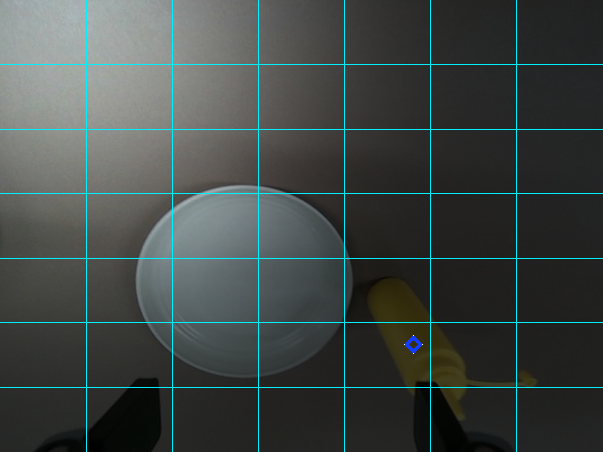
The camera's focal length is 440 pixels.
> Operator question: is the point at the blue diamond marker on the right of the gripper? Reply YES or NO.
YES
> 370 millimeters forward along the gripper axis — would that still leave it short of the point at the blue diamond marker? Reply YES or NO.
NO
